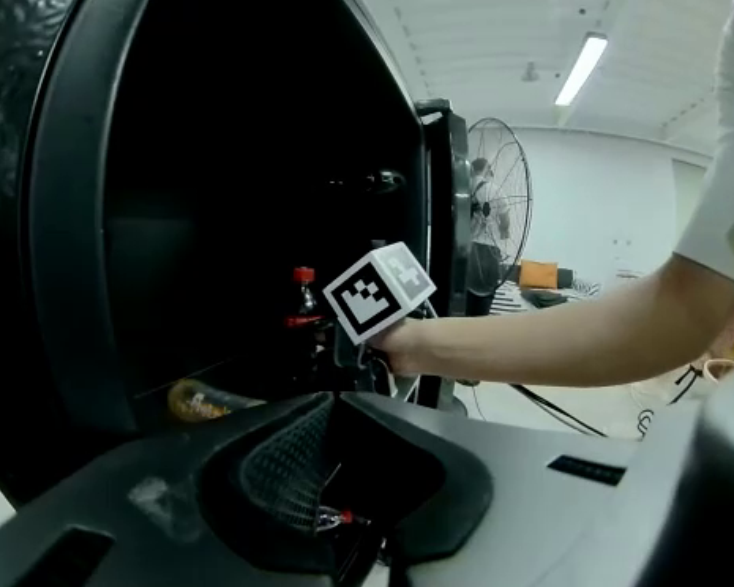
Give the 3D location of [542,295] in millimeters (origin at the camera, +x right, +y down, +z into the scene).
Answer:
(2080, 50, 2583)

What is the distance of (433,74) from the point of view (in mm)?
2010

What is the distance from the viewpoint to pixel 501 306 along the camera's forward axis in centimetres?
278.0

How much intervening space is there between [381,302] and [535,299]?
10.217 ft

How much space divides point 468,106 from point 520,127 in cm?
77.7

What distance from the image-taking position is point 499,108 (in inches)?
99.37

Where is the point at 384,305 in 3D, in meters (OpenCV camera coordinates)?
(0.016, 0.011, 0.219)

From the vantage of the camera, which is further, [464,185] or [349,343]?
[464,185]

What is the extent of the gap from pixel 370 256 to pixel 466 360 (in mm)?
134

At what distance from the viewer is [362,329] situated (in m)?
0.23

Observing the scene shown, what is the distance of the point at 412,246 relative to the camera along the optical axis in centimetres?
32.5

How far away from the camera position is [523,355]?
0.19 metres

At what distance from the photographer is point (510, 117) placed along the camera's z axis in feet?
8.48

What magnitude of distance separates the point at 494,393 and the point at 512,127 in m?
3.38

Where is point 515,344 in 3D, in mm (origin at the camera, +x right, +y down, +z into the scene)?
(131, 46, 197)

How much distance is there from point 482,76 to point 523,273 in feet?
8.01

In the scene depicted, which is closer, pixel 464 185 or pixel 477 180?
pixel 464 185

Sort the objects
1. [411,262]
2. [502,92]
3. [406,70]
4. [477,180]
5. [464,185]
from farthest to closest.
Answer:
[502,92]
[406,70]
[477,180]
[464,185]
[411,262]

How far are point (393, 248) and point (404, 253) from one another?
17mm

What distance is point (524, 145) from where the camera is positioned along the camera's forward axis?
107.55 inches

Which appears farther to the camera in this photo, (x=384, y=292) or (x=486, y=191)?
(x=486, y=191)

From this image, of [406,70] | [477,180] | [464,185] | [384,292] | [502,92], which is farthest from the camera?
[502,92]

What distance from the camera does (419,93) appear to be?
7.234 ft
